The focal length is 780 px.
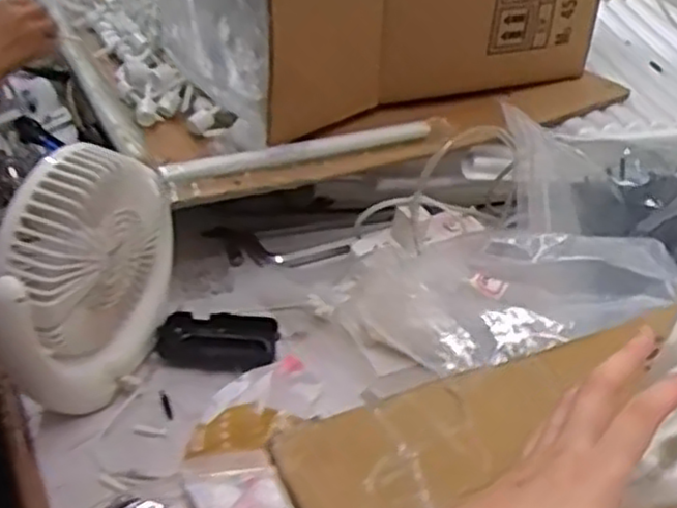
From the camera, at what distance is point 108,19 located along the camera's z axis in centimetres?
102.9

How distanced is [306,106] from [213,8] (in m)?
0.151

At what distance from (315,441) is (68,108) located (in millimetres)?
689

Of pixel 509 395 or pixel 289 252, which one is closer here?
pixel 509 395

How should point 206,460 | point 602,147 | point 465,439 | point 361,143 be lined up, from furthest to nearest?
point 602,147
point 361,143
point 206,460
point 465,439

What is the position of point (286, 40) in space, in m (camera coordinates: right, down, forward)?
(-0.051, -0.209, 0.767)

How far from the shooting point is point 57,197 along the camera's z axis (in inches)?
22.93

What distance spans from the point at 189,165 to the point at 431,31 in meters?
0.320

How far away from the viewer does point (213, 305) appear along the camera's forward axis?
2.612 feet

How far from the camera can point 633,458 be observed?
0.359 metres

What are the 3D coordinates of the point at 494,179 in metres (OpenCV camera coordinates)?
(0.185, -0.088, 0.927)

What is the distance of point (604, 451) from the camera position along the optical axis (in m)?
0.359

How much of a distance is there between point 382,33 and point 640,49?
0.465 m

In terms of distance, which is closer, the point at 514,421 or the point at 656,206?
the point at 514,421

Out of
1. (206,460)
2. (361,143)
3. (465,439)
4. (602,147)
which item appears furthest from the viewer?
(602,147)

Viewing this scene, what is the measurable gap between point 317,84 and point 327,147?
69 millimetres

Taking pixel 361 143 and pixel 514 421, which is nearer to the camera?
pixel 514 421

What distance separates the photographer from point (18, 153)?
2.855ft

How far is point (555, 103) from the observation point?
969mm

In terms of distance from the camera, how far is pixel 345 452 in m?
0.462

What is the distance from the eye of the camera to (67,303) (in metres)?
0.606

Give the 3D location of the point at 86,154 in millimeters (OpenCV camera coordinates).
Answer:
(-198, -78, 613)

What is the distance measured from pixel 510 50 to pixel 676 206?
0.269m
